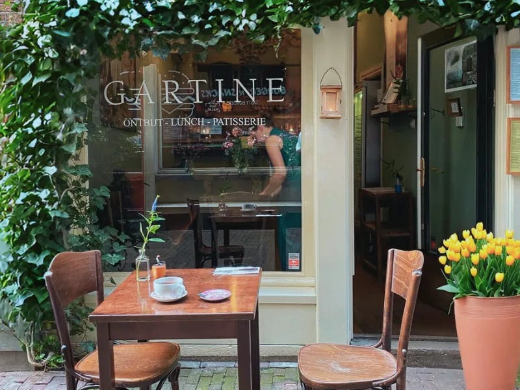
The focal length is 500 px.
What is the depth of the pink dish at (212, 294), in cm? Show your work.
Opposite edges: (198, 296), (231, 294)
Physical span ≈ 14.4 cm
Span in the image = √((231 - 198)² + (296 - 294)²) = 33 px
Distance = focal length × physical span / span in the image = 500 × 14.4 / 33 = 218.2 cm
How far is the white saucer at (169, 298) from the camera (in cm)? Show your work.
Opposite edges: (150, 296), (186, 296)
Physical span ≈ 15.8 cm
Span in the image = 186 - 150 = 36 px
Distance = focal length × physical span / span in the image = 500 × 15.8 / 36 = 219.4 cm
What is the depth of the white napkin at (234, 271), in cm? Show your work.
Opposite edges: (213, 271), (260, 270)
Physical span ≈ 25.3 cm
Span in the image = √((260 - 213)² + (271 - 270)²) = 47 px
Distance = focal length × physical span / span in the image = 500 × 25.3 / 47 = 269.1 cm
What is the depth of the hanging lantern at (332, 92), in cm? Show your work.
Opposite edges: (331, 67), (331, 118)
Physical span ≈ 34.8 cm
Span in the image = 118 - 67 = 51 px
Distance = focal length × physical span / span in the image = 500 × 34.8 / 51 = 341.2 cm
